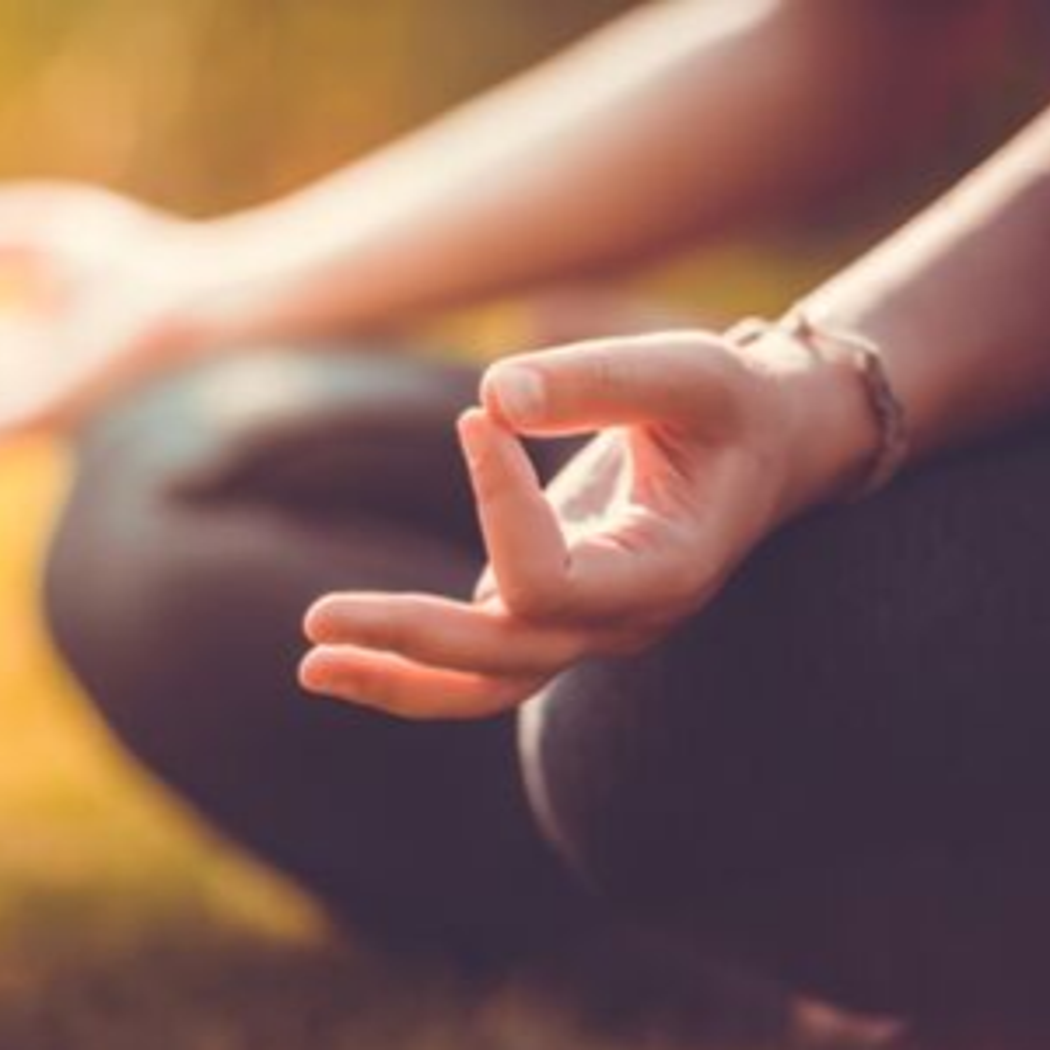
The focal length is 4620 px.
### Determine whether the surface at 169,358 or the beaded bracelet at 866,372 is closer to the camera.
The closer one is the beaded bracelet at 866,372.

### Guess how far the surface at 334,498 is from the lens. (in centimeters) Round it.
About 164 cm.

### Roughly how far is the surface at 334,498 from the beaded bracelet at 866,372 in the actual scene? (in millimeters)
Straight line: 259 mm.

